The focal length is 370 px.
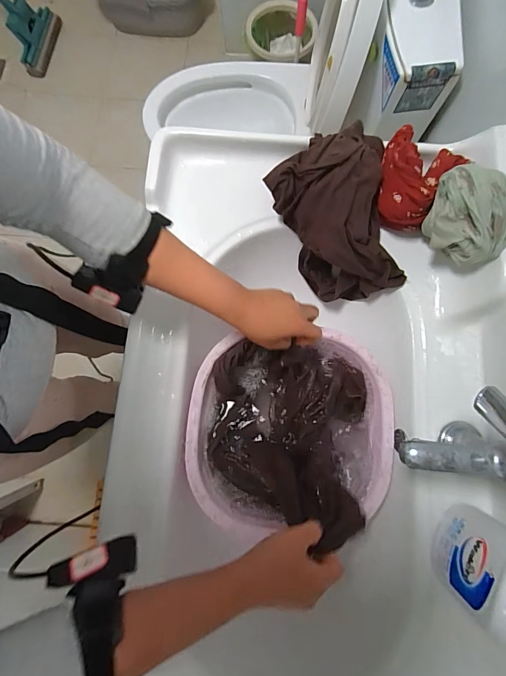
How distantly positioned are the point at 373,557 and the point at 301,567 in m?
0.176

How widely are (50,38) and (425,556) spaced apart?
6.423 ft

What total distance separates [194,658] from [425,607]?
0.281 meters

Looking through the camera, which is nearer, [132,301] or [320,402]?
[132,301]

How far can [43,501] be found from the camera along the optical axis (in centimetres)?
121.1

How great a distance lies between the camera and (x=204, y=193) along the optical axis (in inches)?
20.12

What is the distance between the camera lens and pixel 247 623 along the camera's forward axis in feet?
1.723

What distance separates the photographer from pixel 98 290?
389 millimetres

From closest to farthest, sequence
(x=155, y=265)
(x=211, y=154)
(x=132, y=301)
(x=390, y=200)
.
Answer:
(x=155, y=265) < (x=132, y=301) < (x=390, y=200) < (x=211, y=154)

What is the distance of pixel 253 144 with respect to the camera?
499mm

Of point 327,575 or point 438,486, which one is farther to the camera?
point 438,486

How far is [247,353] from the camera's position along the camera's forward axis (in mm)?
504

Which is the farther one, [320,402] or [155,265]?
[320,402]

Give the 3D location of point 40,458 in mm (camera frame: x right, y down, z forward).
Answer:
(-308, 168, 584)

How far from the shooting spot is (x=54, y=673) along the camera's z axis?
293mm

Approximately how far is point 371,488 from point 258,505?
148mm

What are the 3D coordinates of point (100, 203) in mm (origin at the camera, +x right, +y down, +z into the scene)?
(-131, -118, 314)

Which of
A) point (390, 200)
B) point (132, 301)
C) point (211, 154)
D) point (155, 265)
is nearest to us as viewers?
point (155, 265)

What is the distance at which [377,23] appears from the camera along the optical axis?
54.5 centimetres

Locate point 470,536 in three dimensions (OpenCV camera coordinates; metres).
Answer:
(0.234, 0.207, 0.419)

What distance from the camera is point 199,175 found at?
0.508 meters

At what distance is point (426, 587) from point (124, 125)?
1671mm

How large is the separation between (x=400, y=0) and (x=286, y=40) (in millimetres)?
807
